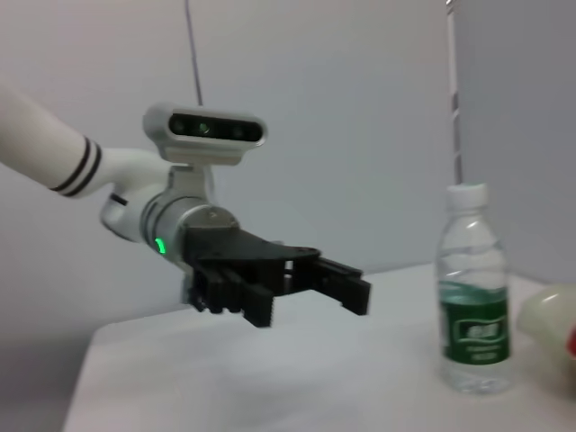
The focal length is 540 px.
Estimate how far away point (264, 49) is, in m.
0.815
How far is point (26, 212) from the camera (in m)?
0.756
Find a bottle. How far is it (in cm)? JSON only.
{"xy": [471, 263], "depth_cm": 45.4}
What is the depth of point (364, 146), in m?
0.863
